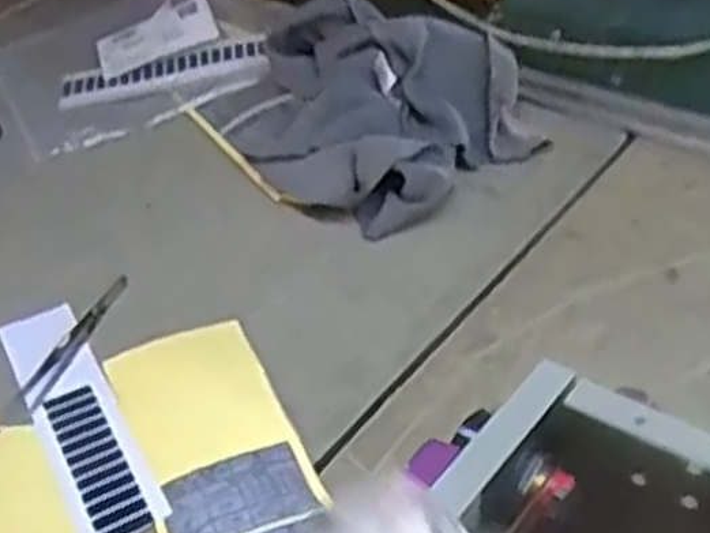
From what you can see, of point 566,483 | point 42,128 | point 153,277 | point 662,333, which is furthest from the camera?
point 42,128

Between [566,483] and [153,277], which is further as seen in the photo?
[153,277]

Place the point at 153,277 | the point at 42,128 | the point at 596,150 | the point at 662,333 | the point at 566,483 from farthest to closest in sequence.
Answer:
1. the point at 42,128
2. the point at 596,150
3. the point at 153,277
4. the point at 662,333
5. the point at 566,483

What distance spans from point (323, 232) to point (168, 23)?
0.329 metres

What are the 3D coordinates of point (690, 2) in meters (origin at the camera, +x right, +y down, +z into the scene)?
(0.324, -0.255, 1.000)

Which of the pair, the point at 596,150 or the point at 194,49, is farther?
the point at 194,49

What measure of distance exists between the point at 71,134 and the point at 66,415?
315mm

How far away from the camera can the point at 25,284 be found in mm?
723

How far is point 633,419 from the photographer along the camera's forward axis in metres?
0.376

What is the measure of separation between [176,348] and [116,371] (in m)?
0.037

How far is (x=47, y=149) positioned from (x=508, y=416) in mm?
572

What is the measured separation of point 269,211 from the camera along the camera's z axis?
750 mm

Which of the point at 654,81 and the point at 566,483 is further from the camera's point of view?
the point at 654,81

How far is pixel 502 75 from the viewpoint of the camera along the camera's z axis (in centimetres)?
82.1

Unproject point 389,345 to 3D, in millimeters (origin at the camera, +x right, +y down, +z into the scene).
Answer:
(20, 47, 632)

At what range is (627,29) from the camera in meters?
0.953

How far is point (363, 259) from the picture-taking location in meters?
0.708

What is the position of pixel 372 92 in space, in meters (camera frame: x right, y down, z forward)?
(0.013, -0.130, 0.786)

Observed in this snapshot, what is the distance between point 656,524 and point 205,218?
1.335ft

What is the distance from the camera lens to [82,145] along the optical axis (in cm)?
84.1

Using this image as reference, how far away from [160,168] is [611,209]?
331mm

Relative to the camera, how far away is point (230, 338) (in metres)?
0.643

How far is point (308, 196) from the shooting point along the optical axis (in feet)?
2.456
